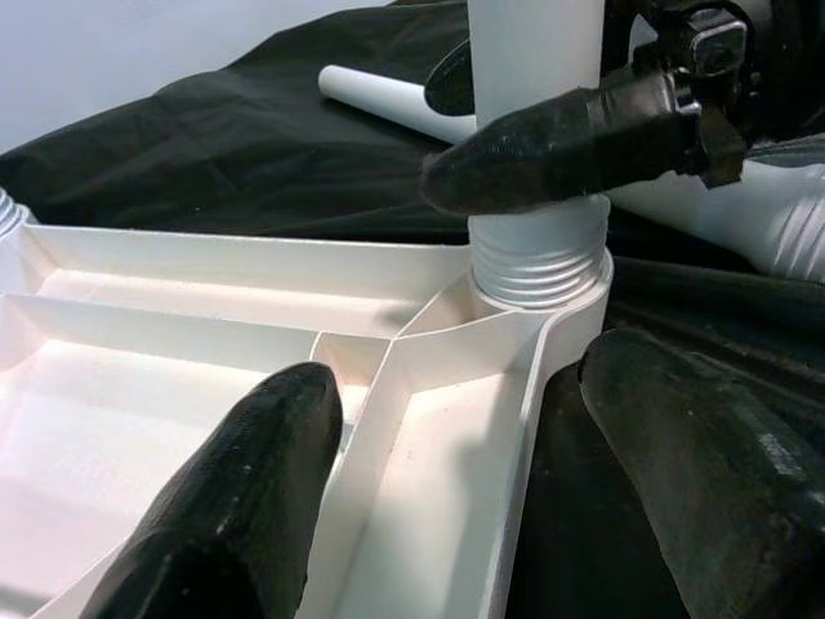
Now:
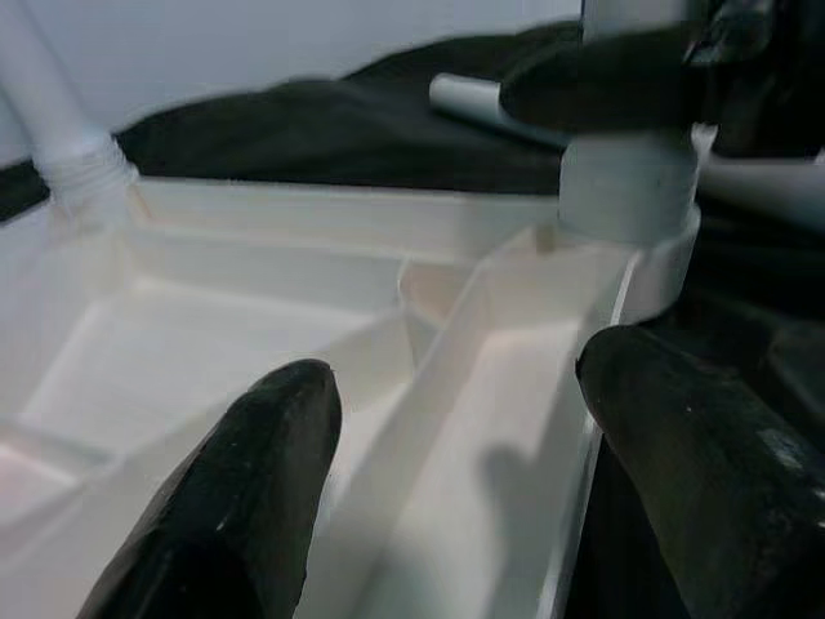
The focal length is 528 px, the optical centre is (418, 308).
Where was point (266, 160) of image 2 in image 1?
[157, 183]
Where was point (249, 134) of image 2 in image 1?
[135, 151]
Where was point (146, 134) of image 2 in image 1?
[18, 160]
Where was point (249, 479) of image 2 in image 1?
on the gripper
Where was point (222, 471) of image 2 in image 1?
on the gripper
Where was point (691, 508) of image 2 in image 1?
on the gripper
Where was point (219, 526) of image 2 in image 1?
on the gripper
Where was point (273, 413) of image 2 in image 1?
on the gripper
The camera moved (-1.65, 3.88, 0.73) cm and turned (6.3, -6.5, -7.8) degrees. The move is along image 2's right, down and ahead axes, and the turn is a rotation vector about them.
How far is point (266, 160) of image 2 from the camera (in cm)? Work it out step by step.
Same point in image 1: (157, 183)
Lens distortion: small
Corrected for the turn = (157, 183) rotated by (-6.3, 6.5, 7.8) degrees = (246, 219)
Disparity in y = 219 − 160 = 59 px
Pixels from centre = 219 − 308 = -89 px
Depth = (focal length × move down − pixels from centre × move ahead) ÷ disparity = (528 × 3.88 − (-89) × 0.73) ÷ 59 = (2048.64 − (-64.97)) ÷ 59 = 2113.61 ÷ 59 = 35.8 cm
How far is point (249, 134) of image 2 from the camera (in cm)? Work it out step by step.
Same point in image 1: (135, 151)
Lens distortion: small
Corrected for the turn = (135, 151) rotated by (-6.3, 6.5, 7.8) degrees = (232, 188)
Disparity in y = 188 − 134 = 54 px
Pixels from centre = 188 − 308 = -120 px
Depth = (focal length × move down − pixels from centre × move ahead) ÷ disparity = (528 × 3.88 − (-120) × 0.73) ÷ 54 = (2048.64 − (-87.6)) ÷ 54 = 2136.24 ÷ 54 = 39.6 cm
